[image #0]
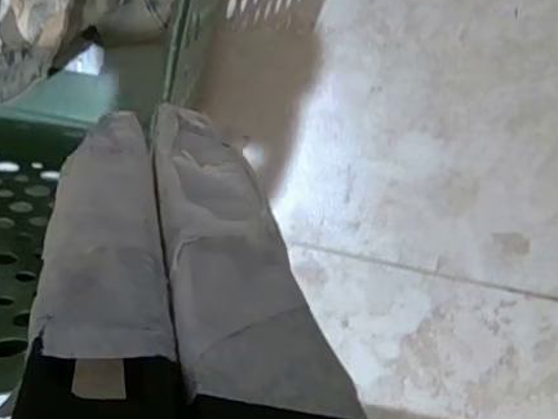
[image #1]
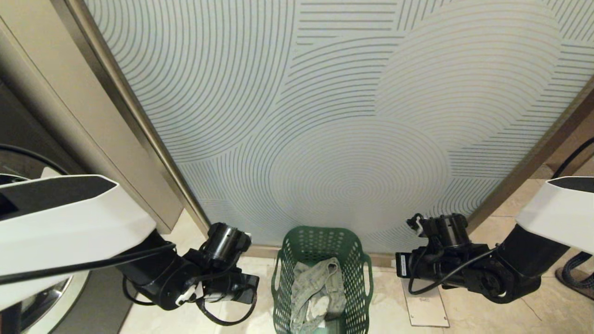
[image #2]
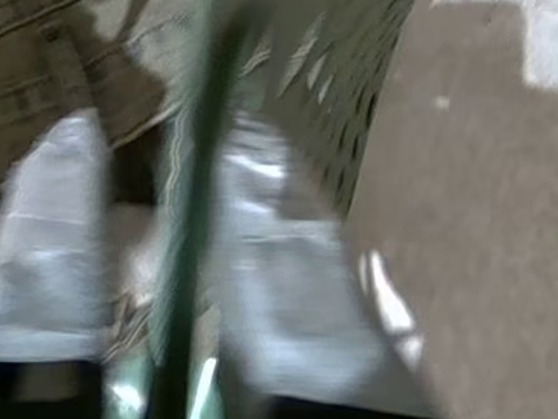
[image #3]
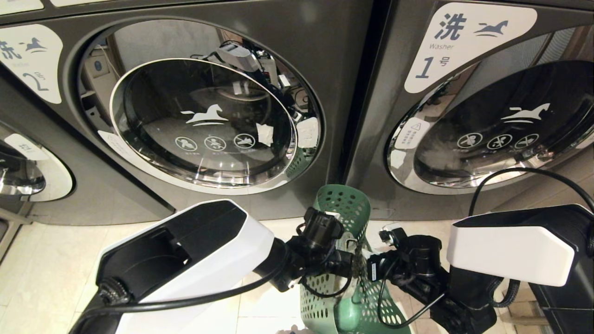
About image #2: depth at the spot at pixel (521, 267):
0.499 m
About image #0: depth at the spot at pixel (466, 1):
0.582 m
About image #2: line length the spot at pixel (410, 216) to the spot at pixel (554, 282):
0.082 m
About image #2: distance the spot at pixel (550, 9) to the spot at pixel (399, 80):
0.084 m
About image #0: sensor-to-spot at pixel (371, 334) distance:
0.663 m
